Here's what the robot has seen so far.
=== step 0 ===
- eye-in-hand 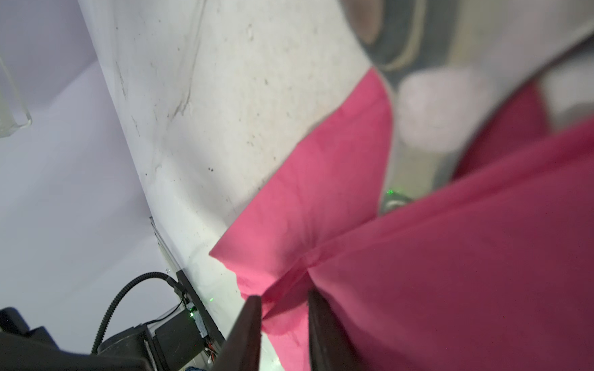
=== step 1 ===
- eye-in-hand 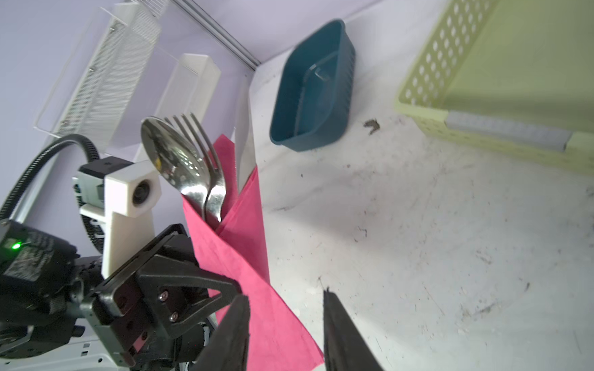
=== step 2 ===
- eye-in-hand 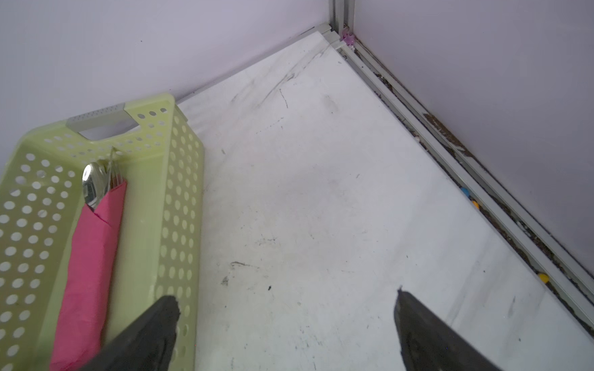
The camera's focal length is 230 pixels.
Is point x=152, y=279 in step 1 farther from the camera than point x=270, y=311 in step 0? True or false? True.
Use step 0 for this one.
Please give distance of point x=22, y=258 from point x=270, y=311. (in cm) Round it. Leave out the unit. 61
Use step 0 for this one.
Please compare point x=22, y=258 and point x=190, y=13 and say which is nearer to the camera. point x=190, y=13
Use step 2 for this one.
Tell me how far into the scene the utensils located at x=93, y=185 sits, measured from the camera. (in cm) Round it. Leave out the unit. 28
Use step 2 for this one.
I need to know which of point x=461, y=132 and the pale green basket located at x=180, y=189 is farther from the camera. point x=461, y=132
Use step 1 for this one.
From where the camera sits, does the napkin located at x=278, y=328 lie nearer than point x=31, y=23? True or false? True.
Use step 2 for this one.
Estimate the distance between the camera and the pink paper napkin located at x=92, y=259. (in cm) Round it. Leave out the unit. 24
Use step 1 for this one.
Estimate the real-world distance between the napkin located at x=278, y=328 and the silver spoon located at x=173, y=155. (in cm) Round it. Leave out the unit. 13
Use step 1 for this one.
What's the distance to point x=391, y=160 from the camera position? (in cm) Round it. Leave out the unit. 34
